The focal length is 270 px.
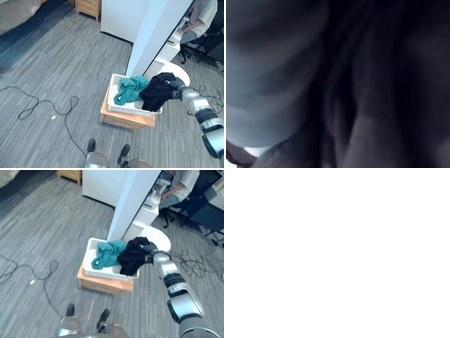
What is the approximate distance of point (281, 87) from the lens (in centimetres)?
6.7

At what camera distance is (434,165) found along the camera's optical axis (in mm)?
59

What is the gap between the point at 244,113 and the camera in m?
0.07

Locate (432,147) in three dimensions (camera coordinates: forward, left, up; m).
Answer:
(0.060, -0.022, -0.015)

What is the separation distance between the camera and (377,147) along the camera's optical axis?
61 mm

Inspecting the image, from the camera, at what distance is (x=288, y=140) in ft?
0.25

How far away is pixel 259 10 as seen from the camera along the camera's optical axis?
0.176ft

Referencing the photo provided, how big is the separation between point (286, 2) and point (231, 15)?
1.1cm

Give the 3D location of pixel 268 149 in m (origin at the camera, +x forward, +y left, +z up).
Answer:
(0.081, 0.021, -0.020)

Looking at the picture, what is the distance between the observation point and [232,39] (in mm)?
55

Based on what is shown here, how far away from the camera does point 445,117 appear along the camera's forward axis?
6.0cm

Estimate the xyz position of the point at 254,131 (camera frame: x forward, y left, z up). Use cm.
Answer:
(7.4, 2.2, -1.3)

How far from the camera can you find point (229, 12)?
0.168ft

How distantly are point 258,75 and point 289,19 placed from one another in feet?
0.04

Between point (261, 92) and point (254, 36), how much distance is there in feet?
0.05
